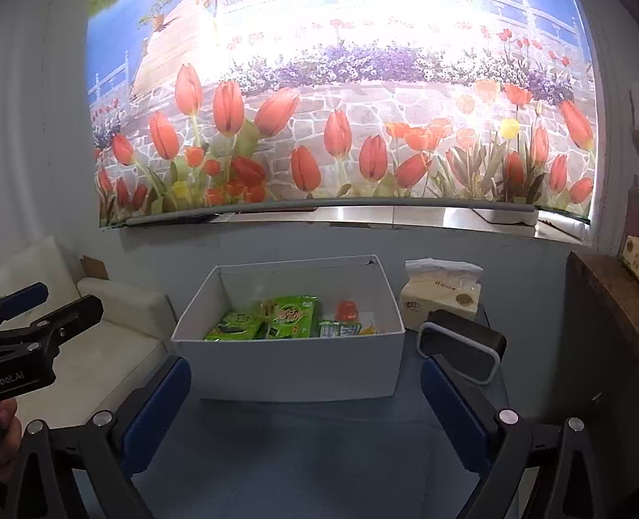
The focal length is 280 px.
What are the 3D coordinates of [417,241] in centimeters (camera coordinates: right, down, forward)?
(21.4, -4.2, 58.5)

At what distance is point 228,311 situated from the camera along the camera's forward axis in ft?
1.681

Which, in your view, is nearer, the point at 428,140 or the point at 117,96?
the point at 428,140

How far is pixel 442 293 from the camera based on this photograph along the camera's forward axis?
42.2 cm

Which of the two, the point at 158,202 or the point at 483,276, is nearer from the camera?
the point at 483,276

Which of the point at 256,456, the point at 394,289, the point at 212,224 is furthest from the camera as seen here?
the point at 212,224

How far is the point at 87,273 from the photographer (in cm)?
104.3

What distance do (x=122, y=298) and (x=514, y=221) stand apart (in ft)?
4.219

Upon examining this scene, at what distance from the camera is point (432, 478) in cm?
22.3

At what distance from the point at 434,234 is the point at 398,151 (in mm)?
192

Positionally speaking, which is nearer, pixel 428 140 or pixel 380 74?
pixel 380 74

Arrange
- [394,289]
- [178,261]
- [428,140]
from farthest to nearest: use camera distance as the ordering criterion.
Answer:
[178,261], [394,289], [428,140]

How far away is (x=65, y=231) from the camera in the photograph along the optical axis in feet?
3.192

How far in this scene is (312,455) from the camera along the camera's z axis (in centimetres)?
27.1

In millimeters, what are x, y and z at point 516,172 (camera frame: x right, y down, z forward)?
(433, -197, 482)

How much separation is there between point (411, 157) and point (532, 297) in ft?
1.491

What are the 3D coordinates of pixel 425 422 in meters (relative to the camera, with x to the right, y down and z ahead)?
(0.141, 0.206, 0.297)

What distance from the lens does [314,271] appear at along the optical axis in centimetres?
48.2

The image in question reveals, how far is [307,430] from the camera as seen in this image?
306 millimetres

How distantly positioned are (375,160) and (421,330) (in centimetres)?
34.1

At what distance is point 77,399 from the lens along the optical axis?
55.0 cm

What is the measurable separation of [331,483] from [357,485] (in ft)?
0.094

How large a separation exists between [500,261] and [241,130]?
644 millimetres
